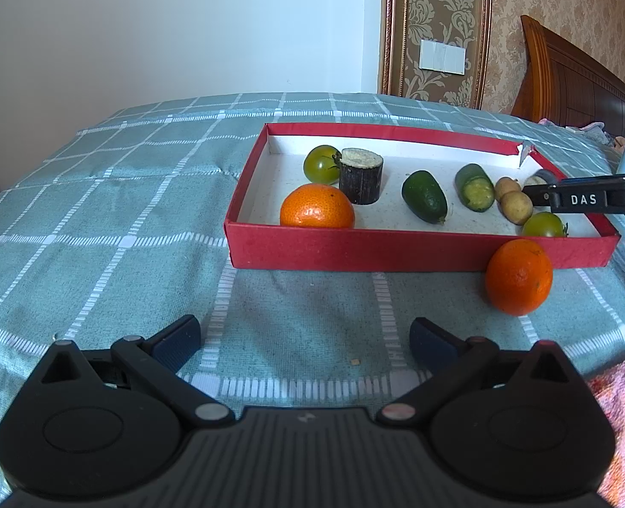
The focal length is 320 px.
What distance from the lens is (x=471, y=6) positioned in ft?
2.093

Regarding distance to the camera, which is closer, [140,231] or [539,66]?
[140,231]

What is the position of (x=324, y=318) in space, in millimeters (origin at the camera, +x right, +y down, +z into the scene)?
(6, 33, 160)

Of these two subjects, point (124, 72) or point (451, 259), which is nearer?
point (451, 259)

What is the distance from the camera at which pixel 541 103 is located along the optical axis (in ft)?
2.635

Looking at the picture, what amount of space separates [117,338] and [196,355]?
4.7 cm

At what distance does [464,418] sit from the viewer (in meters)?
0.055

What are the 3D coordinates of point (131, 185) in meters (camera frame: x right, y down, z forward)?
(-0.176, -0.066, 0.268)

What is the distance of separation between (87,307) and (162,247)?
0.219ft

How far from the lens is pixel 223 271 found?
0.184 metres

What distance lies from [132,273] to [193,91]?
714mm

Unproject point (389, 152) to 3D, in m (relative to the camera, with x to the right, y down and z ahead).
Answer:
(0.081, -0.106, 0.315)

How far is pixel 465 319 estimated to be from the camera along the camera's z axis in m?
0.159

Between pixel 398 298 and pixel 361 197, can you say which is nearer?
pixel 398 298

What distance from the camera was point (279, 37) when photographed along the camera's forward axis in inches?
26.66

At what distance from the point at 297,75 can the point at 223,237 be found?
71.9 centimetres

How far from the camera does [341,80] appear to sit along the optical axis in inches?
31.28

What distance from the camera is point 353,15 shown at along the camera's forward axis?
678 millimetres

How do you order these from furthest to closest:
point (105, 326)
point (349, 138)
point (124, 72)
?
point (124, 72)
point (349, 138)
point (105, 326)

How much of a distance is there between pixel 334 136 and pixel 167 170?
0.573 ft

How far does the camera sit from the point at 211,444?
0.163ft

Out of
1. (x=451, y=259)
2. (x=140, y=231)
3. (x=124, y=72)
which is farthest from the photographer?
(x=124, y=72)

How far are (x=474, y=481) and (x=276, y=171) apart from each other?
0.278 metres
